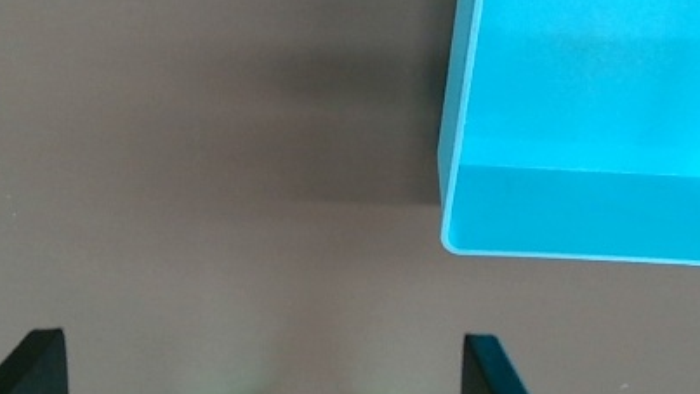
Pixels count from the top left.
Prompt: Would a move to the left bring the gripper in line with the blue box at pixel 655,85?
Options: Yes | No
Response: No

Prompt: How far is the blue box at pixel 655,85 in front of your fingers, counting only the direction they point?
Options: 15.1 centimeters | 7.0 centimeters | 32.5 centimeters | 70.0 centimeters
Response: 32.5 centimeters

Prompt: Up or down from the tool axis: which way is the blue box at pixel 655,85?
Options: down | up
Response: up

